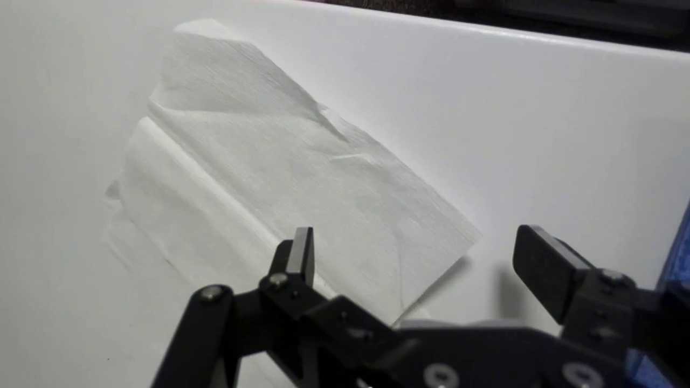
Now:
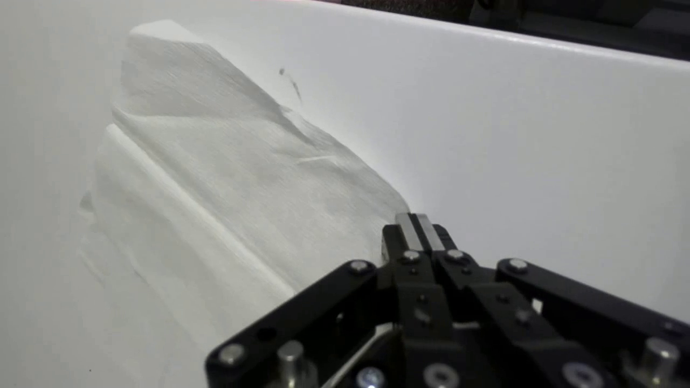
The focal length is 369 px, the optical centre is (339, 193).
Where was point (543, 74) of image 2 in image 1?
[516, 62]
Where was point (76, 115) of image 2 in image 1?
[96, 113]
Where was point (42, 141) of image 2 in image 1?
[65, 140]
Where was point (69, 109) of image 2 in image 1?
[89, 108]
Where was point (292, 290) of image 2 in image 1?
hidden
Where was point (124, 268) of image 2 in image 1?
[150, 251]
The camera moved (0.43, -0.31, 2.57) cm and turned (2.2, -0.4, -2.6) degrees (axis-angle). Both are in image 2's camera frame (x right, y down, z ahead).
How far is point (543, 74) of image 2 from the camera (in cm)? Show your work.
Same point in image 1: (516, 62)
Lens distortion: small
With the camera's turn undone = (516, 62) rotated by (-2.2, 0.4, 2.6) degrees = (522, 85)
Shift in x = 522 − 543 = -21 px
Pixels from centre = 522 − 339 = 183 px
Depth = (focal length × move right − pixels from centre × move ahead) / shift = (369 × 0.43 − 183 × 2.57) / (-21) = (158.67 − 470.31) / (-21) = -311.64 / (-21) = 14.8 cm
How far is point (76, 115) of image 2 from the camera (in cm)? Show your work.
Same point in image 1: (96, 113)
Lens distortion: small
With the camera's turn undone = (96, 113) rotated by (-2.2, 0.4, 2.6) degrees = (105, 117)
Shift in x = 105 − 76 = 29 px
Pixels from centre = 105 − 339 = -234 px
Depth = (focal length × move right − pixels from centre × move ahead) / shift = (369 × 0.43 − (-234) × 2.57) / 29 = (158.67 − (-601.38)) / 29 = 760.05 / 29 = 26.2 cm
